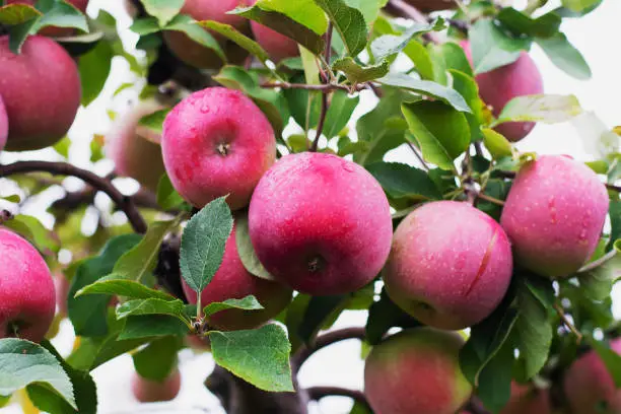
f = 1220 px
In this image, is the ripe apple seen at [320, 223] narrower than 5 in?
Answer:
yes
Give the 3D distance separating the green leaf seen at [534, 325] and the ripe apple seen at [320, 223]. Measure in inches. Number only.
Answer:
6.4
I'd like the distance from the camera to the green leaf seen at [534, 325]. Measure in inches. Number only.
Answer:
28.3
